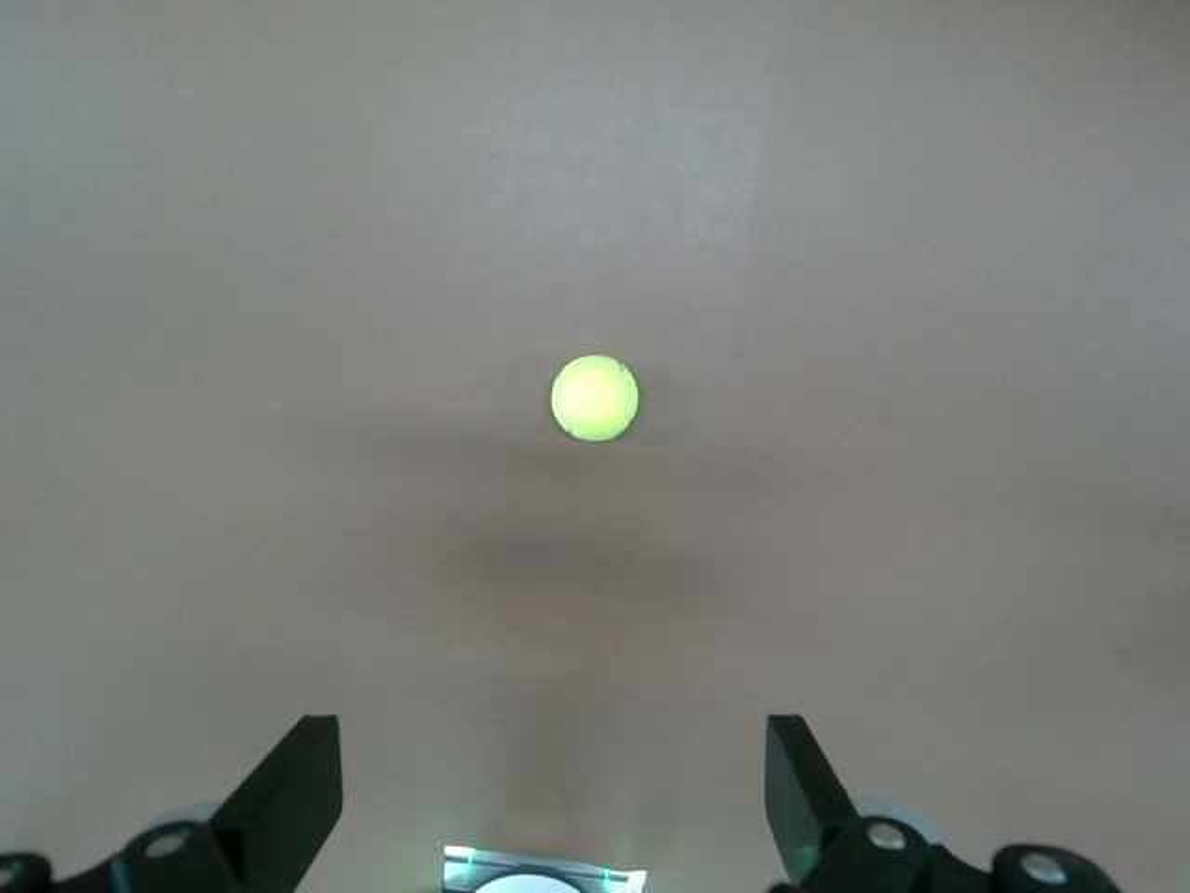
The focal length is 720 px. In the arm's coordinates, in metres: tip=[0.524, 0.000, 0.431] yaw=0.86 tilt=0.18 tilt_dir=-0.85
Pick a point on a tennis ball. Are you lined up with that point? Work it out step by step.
Tennis ball: at (597, 399)
Where the gripper would land: (598, 406)
Gap right in the picture ≈ -0.001 m
Gap up in the picture ≈ 0.006 m
Picture right, in the arm's axes = (cos(yaw), sin(yaw)) = (cos(0.86), sin(0.86)) = (0.652, 0.758)
Picture up, in the arm's axes = (-sin(yaw), cos(yaw)) = (-0.758, 0.652)
Move = gap right * picture right + gap up * picture up = -0.001 * (0.652, 0.758) + 0.006 * (-0.758, 0.652) = (-0.005, 0.003) m
Target = tip + move = (0.524, 0.000) + (-0.005, 0.003) = (0.519, 0.003) m
Distance to move = sqrt((-0.005)^2 + 0.003^2) = 0.006 m
Lined up (within 0.02 m)? 0.006 < 0.02, so yes
